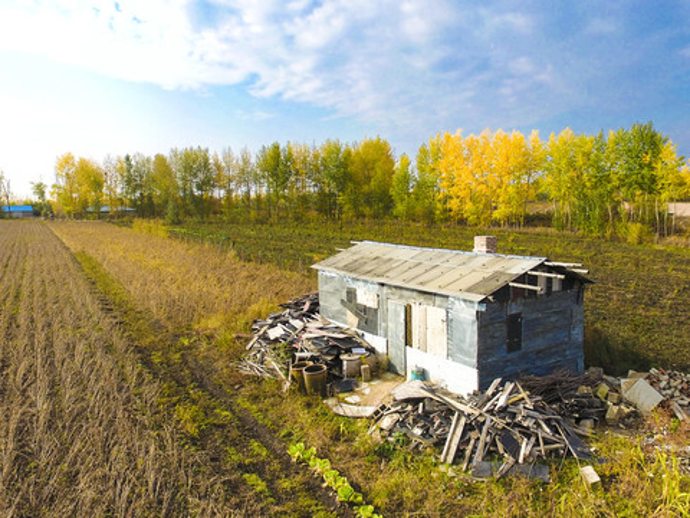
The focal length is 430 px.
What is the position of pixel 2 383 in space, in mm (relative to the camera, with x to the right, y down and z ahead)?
(-8104, 2950, 10584)

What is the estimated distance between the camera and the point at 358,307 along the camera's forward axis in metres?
12.1

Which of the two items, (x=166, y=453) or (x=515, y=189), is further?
(x=515, y=189)

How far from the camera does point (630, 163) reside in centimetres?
3776

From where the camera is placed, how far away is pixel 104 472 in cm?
712

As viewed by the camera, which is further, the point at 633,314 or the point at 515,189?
the point at 515,189

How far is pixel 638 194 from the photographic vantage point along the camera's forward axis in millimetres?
37356

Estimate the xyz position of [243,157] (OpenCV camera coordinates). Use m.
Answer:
(-16.37, -16.50, 70.64)

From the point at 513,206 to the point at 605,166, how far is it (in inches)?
366

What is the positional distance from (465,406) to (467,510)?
203 cm

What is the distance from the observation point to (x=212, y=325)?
14903 millimetres

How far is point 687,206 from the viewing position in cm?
5986

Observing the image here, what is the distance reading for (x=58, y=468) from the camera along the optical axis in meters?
7.24

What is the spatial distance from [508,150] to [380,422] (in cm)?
4299

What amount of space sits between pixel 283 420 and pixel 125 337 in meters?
7.49

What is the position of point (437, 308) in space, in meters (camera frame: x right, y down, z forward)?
(2.10, 1.12, 9.52)

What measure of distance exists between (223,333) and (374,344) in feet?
17.8

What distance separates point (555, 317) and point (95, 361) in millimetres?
11754

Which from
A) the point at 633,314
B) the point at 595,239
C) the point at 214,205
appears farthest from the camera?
the point at 214,205

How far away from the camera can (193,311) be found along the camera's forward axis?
53.8 ft

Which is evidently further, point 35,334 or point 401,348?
point 35,334

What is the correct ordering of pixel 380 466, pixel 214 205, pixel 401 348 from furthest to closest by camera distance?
pixel 214 205 → pixel 401 348 → pixel 380 466

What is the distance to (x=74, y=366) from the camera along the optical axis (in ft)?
37.6
